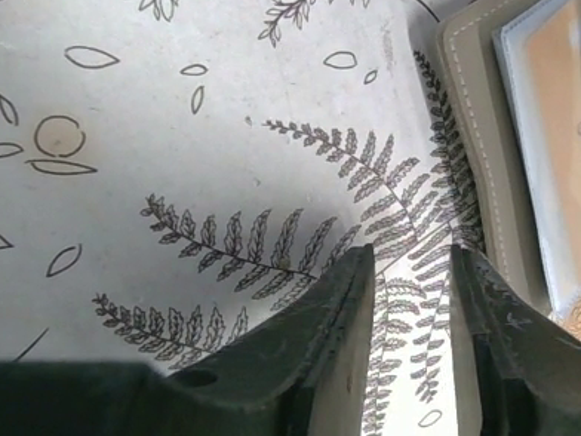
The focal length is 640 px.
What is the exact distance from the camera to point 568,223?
18.0cm

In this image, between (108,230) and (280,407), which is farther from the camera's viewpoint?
(108,230)

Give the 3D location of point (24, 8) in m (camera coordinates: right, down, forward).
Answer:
(-0.040, -0.033, 0.107)

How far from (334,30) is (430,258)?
0.068 metres

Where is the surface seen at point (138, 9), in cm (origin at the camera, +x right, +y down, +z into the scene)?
(-2.5, -3.6, 11.5)

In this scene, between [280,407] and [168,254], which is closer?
[280,407]

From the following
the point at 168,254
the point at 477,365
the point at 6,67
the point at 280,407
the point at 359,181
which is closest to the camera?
the point at 280,407

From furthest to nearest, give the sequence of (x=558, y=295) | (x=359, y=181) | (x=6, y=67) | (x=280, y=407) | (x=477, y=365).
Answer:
(x=558, y=295), (x=359, y=181), (x=6, y=67), (x=477, y=365), (x=280, y=407)

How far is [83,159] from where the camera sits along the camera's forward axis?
0.385ft

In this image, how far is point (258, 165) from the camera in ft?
0.445

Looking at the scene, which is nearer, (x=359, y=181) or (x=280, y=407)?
(x=280, y=407)

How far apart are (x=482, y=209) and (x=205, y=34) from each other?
9.0cm

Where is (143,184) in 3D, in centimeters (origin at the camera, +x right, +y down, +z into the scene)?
(-2.6, -0.6, 12.4)

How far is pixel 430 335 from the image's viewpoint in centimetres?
17.8

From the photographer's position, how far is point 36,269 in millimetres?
118

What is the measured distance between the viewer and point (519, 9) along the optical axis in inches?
6.34

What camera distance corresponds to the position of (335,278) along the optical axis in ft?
0.392

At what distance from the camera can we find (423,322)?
175mm

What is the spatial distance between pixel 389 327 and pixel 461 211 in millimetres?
38

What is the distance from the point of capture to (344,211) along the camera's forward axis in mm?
151

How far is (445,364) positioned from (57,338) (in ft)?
0.353

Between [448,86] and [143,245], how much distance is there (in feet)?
0.261
